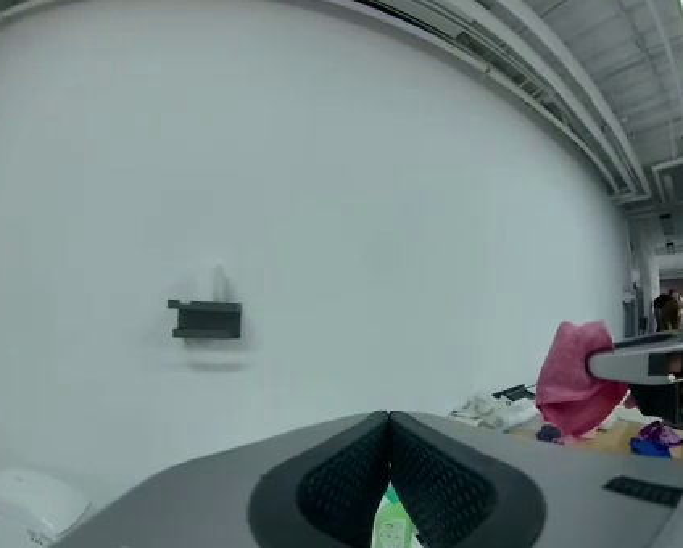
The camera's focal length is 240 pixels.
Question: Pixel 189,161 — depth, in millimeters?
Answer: ~601 millimeters

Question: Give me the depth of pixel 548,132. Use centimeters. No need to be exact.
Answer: ~122 centimeters

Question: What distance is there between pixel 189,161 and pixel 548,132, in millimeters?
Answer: ~2063 millimeters

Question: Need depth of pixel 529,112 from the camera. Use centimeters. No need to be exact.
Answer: ~117 centimeters

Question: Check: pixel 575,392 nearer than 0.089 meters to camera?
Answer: no

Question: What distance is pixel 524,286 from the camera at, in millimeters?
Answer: ~929 millimeters

